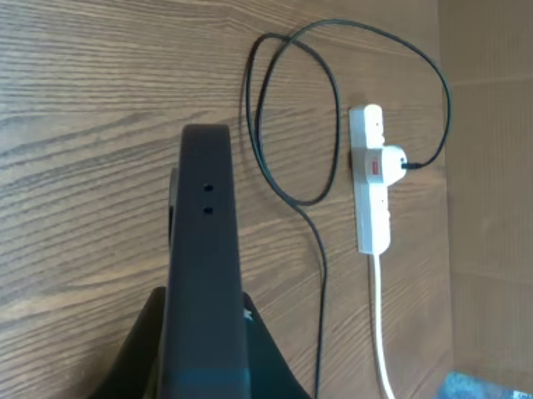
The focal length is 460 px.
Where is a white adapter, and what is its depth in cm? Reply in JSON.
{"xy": [379, 158], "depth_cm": 59.5}
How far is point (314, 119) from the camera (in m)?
0.56
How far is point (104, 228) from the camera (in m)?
0.34
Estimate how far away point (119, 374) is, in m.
0.06
